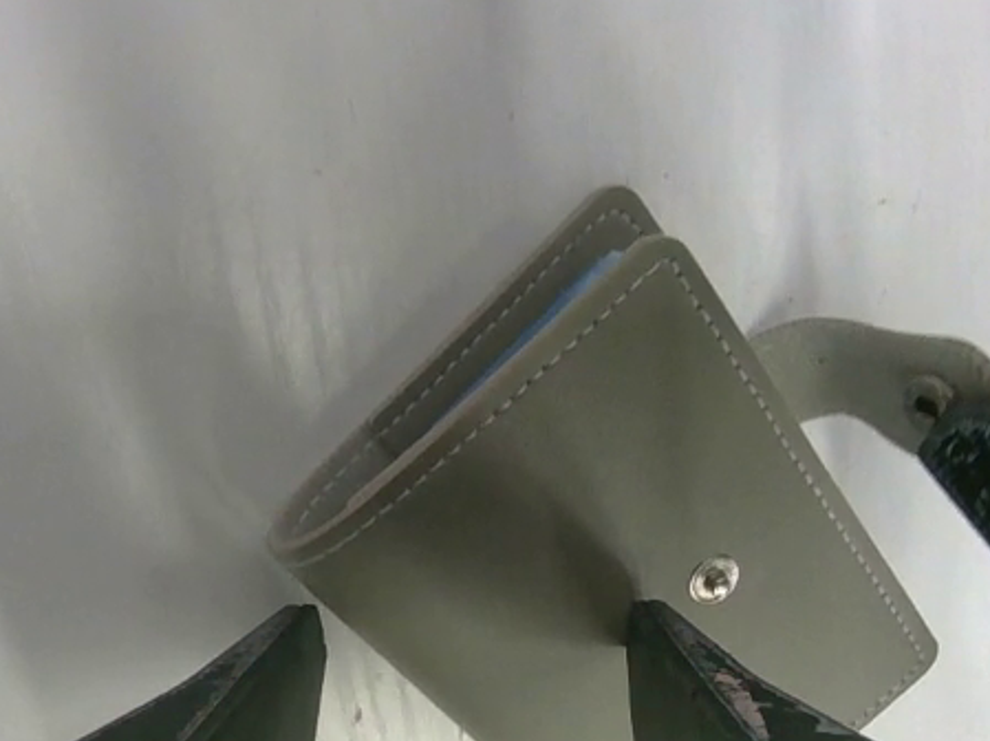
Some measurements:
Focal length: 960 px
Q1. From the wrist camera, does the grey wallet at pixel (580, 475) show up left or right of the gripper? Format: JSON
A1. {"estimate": "right"}

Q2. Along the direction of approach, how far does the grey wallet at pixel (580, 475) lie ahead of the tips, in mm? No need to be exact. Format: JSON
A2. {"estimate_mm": 8}

